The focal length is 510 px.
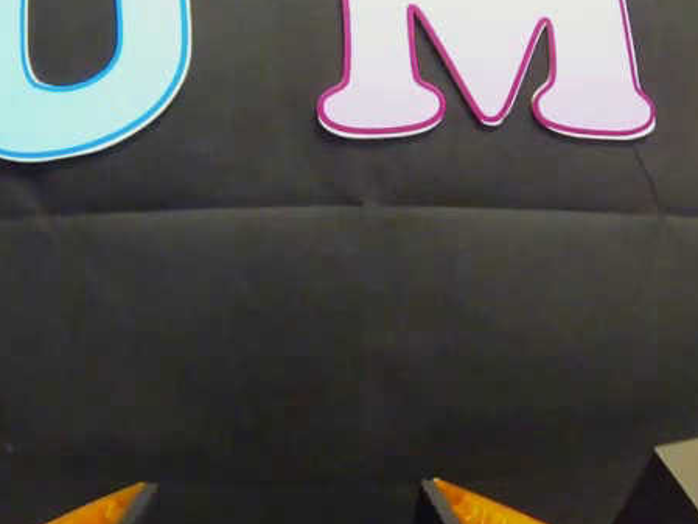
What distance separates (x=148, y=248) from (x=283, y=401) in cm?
23.6

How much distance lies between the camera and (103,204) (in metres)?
0.453

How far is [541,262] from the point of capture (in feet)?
1.621

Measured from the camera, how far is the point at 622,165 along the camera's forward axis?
0.469 m

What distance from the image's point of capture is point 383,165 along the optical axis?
18.08 inches

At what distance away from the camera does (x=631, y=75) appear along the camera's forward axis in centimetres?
44.0

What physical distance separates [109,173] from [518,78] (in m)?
0.404

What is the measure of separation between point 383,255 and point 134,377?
30.9 centimetres

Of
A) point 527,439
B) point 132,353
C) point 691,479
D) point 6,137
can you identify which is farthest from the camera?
point 527,439

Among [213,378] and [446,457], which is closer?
[213,378]

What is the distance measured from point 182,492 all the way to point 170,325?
0.901ft

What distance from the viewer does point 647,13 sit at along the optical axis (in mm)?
418

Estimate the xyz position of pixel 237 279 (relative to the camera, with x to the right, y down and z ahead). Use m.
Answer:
(-0.108, 0.019, 0.484)

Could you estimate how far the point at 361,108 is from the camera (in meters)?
0.442

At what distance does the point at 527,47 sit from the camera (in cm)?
43.0

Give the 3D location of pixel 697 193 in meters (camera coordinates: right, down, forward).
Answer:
(0.401, -0.095, 0.479)

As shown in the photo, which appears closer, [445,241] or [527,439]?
[445,241]

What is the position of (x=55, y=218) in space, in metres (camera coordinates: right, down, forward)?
(-0.295, -0.055, 0.454)

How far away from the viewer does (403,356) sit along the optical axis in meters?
0.517

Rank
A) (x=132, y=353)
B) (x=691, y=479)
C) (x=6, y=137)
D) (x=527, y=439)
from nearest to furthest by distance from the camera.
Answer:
(x=691, y=479) → (x=6, y=137) → (x=132, y=353) → (x=527, y=439)

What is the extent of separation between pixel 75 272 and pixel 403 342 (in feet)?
1.149

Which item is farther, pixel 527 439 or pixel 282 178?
pixel 527 439

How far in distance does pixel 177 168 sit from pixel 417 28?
10.58 inches
